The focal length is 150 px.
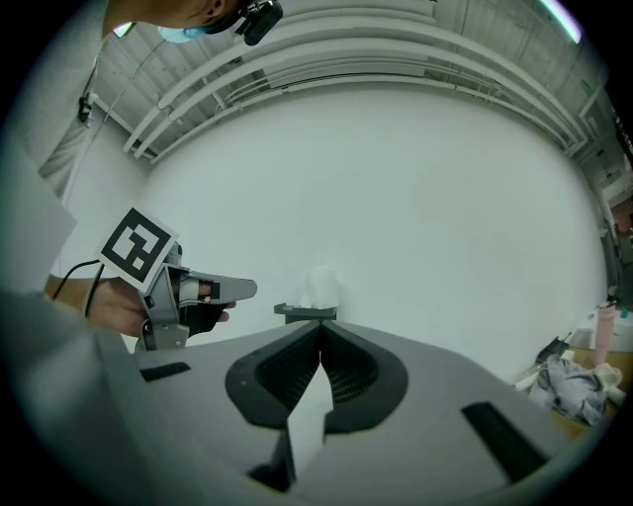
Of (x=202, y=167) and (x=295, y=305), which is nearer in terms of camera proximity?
(x=295, y=305)

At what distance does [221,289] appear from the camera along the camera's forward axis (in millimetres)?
156

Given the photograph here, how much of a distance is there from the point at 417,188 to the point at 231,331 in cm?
92.1

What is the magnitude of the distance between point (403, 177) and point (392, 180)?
0.052 m

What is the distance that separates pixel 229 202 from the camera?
65.8cm

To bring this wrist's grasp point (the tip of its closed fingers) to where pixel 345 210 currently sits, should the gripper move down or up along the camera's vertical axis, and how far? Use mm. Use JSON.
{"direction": "up", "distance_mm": 187}

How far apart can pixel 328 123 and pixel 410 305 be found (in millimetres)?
950

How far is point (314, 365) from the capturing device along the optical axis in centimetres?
9.5

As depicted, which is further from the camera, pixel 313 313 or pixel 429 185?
pixel 429 185

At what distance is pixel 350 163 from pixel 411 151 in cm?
30.3

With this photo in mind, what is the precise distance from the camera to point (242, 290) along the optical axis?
0.561ft

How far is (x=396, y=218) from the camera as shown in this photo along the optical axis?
48.3 centimetres

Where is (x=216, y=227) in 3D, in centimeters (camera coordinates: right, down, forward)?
(-49.2, -9.8, 63.5)

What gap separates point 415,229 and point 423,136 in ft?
1.804

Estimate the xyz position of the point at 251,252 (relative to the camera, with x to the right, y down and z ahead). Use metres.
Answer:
(-0.260, 0.018, 0.556)

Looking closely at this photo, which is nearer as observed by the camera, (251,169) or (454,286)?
(454,286)

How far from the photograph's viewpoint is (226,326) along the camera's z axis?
50.3 cm

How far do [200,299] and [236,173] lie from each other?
0.797 meters

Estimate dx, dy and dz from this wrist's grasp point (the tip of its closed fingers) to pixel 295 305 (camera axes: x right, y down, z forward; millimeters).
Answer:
(-63, 126, 333)

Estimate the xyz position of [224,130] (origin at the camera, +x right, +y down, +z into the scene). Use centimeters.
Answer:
(-77.8, -97.0, 92.0)

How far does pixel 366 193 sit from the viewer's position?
0.528 meters

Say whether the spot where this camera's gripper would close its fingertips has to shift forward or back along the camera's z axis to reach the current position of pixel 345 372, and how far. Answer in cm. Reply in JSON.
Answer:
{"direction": "back", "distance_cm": 3.4}

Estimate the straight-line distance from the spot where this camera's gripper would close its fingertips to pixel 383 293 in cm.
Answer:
39.8

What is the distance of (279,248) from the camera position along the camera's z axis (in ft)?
1.758

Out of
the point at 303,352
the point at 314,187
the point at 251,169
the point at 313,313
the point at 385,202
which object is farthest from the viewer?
the point at 251,169

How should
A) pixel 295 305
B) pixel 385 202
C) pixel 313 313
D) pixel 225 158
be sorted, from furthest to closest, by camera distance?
pixel 225 158, pixel 385 202, pixel 295 305, pixel 313 313

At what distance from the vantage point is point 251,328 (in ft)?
1.584
